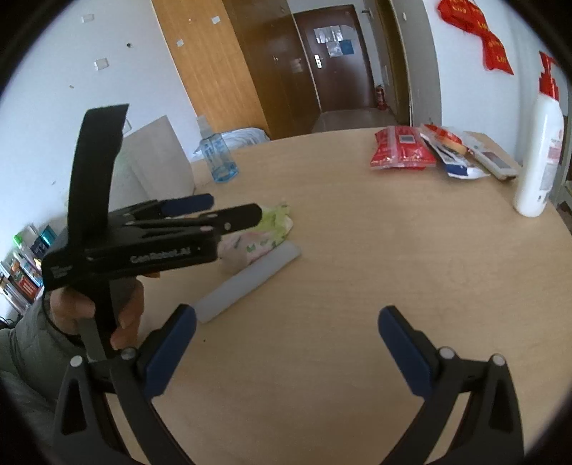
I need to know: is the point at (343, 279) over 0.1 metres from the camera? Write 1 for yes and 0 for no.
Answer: 1
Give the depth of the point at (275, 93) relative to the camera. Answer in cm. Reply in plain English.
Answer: The estimated depth of the point at (275, 93) from the camera is 161.0 centimetres.
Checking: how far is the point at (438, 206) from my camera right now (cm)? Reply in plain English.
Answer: In this image, the depth of the point at (438, 206) is roughly 18.8 centimetres.
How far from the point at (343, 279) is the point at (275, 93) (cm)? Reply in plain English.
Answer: The estimated distance from the point at (343, 279) to the point at (275, 93) is 198.6 centimetres.
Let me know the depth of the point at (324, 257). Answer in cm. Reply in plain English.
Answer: In this image, the depth of the point at (324, 257) is roughly 18.7 centimetres.
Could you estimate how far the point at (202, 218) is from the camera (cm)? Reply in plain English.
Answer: From the lens, the point at (202, 218) is about 13.6 centimetres away.
